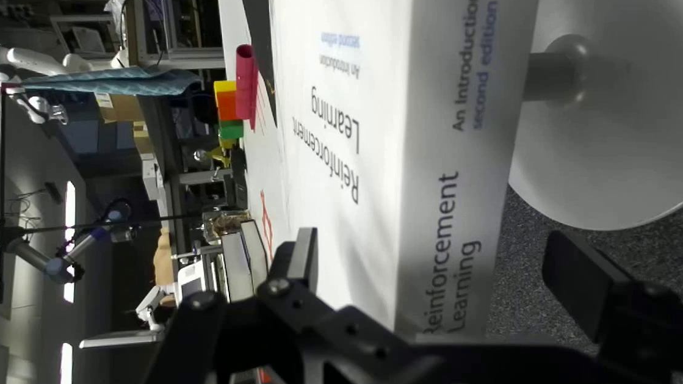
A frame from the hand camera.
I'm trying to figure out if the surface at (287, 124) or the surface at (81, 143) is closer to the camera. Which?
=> surface at (287, 124)
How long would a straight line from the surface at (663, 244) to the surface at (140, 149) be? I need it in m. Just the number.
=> 3.30
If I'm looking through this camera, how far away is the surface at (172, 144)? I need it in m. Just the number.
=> 3.21
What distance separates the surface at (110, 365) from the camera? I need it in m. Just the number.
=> 4.58
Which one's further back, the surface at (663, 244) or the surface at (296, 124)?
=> surface at (663, 244)
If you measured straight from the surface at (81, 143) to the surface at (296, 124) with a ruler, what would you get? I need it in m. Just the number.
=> 5.57
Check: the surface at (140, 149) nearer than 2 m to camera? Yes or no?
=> no
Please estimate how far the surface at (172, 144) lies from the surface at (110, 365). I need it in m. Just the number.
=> 2.90
